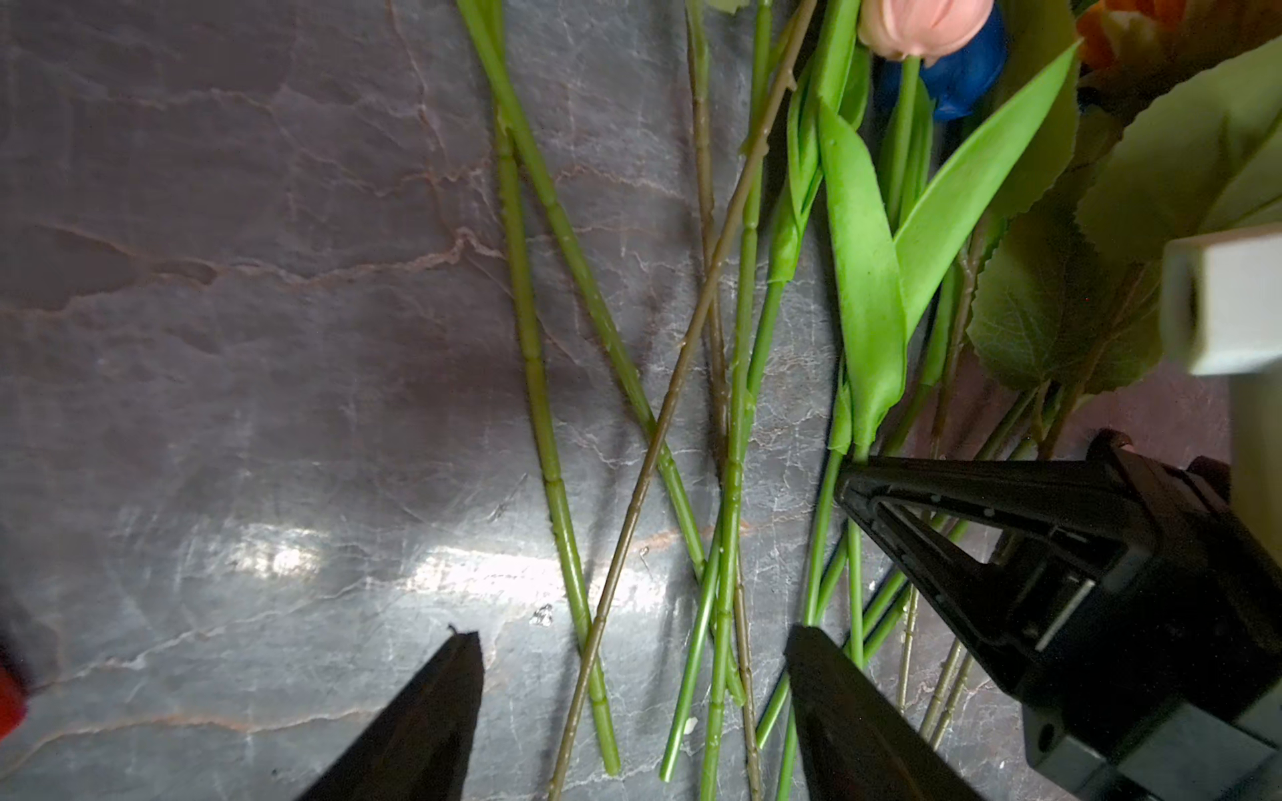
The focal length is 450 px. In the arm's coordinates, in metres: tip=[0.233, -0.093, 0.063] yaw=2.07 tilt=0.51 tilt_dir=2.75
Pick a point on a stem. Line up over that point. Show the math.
Stem: at (616, 565)
Spot straight below the gripper: (571, 545)
Error right in the picture ≈ 0.013 m
Error up in the picture ≈ -0.006 m
Picture right, in the arm's axes = (cos(yaw), sin(yaw)) = (cos(2.07), sin(2.07)) = (-0.479, 0.878)
Picture up, in the arm's axes = (-sin(yaw), cos(yaw)) = (-0.878, -0.479)
Move = error right · picture right + error up · picture up = 0.013 · (-0.479, 0.878) + (-0.006) · (-0.878, -0.479) = (-0.001, 0.014) m
New position = tip + move = (0.233, -0.093) + (-0.001, 0.014) = (0.232, -0.079) m
Length of the move = √((-0.001)² + 0.014²) = 0.014 m
Lined up to begin with (within 0.02 m)? 0.014 < 0.02, so yes
